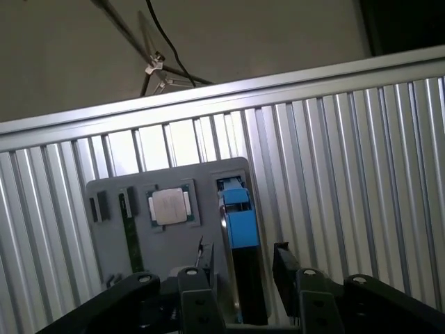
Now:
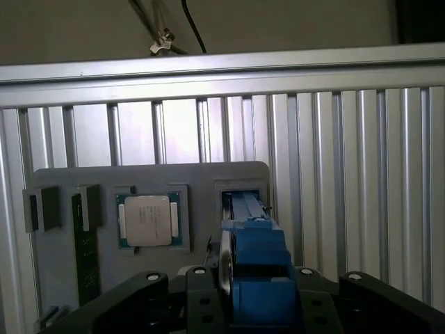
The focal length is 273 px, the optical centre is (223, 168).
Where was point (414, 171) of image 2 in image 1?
[350, 151]
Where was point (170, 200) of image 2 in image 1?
[183, 190]
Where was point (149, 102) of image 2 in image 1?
[160, 125]
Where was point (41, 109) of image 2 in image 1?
[86, 139]
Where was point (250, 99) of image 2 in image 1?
[230, 114]
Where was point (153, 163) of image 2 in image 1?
[167, 167]
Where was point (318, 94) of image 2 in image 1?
[277, 105]
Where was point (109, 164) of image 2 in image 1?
[137, 171]
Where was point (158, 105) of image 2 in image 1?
[166, 126]
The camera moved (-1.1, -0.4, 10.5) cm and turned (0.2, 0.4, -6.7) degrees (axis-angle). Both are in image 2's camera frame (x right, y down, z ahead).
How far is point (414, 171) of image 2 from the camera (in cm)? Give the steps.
Match in image 1: (350, 151)
Lens distortion: small
Without the rotation = (350, 151) rotated by (-0.2, -0.4, 6.7) degrees = (349, 167)
Disparity in x = 349 - 414 = -65 px
Pixels from centre = 349 - 223 = 126 px
Depth = (focal length · move right - pixels from centre · move ahead) / disparity = (273 · (-1.1) - 126 · 10.5) / (-65) = (-300.3 - 1323) / (-65) = -1623.3 / (-65) = 25.0 cm
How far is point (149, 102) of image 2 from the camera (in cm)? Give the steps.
Match in image 1: (160, 125)
Lens distortion: small
Without the rotation = (160, 125) rotated by (-0.2, -0.4, 6.7) degrees = (163, 119)
Disparity in y = 119 - 102 = 17 px
Pixels from centre = 119 - 168 = -49 px
Depth = (focal length · move down - pixels from centre · move ahead) / disparity = (273 · (-0.4) - (-49) · 10.5) / 17 = (-109.2 - (-514.5)) / 17 = 405.3 / 17 = 23.8 cm
